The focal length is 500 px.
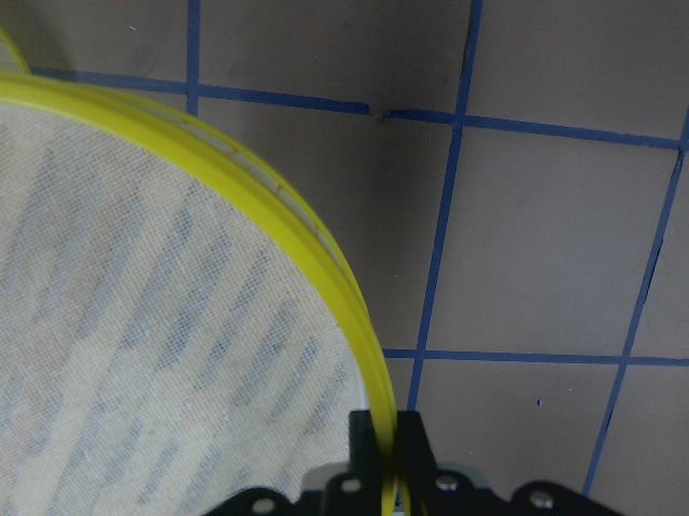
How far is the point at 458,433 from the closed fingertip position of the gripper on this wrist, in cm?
43.1

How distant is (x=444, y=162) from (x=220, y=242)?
347 mm

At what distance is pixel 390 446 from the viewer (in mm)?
143

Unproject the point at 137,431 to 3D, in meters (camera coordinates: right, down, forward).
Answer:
(-0.074, 0.061, 0.172)

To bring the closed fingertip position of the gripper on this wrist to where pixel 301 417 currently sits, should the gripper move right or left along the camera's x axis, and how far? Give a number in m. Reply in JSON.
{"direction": "left", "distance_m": 0.028}

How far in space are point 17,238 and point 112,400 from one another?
0.061 m

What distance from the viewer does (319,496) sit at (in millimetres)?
115

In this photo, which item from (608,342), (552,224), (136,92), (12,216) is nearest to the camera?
(12,216)

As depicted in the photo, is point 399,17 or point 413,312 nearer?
point 399,17

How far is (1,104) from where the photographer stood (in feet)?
0.407

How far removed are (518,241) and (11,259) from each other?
0.440 metres

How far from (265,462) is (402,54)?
364 mm

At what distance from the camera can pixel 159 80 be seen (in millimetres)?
412

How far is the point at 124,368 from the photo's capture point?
0.164 meters

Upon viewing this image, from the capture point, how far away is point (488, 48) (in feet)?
1.443

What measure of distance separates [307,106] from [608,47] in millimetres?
282

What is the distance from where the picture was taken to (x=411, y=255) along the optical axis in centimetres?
48.6

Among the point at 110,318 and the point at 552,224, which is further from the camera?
the point at 552,224

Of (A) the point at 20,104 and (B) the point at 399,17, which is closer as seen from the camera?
(A) the point at 20,104

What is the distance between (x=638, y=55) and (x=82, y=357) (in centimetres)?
51.3

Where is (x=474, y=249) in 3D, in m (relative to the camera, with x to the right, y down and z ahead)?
(0.122, -0.005, 0.493)

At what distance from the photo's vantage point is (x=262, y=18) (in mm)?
409

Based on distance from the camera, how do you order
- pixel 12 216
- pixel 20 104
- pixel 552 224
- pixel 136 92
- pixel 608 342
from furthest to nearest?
pixel 608 342 > pixel 552 224 > pixel 136 92 > pixel 12 216 > pixel 20 104

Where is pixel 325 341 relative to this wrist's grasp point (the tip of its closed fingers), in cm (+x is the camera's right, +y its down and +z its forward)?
(-1.9, -3.2, 0.3)

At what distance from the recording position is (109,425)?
0.171 meters

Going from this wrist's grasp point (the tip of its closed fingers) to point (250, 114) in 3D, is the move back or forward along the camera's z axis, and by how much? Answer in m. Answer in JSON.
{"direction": "forward", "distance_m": 0.270}

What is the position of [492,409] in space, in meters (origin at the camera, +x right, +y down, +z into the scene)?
(0.156, 0.171, 0.550)
